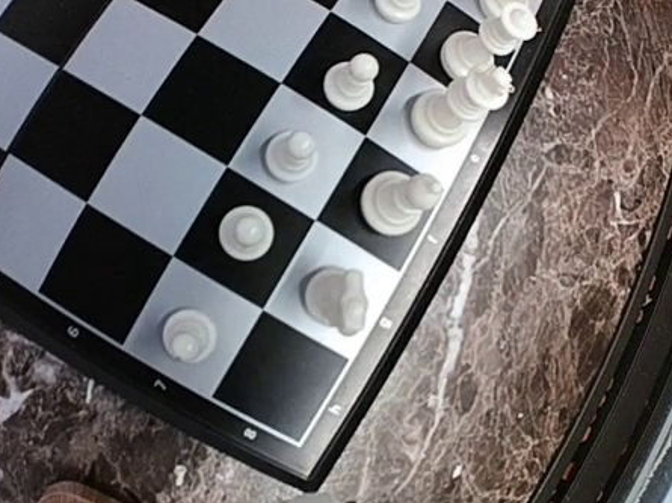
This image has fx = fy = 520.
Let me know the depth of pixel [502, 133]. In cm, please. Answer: Around 17.4 cm.
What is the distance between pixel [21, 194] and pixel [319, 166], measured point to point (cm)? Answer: Around 9.4 cm.
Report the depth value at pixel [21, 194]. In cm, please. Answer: Around 13.8 cm.
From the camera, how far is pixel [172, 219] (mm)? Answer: Around 149 mm.
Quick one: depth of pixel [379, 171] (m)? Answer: Around 0.163 m.
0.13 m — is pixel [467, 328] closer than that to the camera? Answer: No.
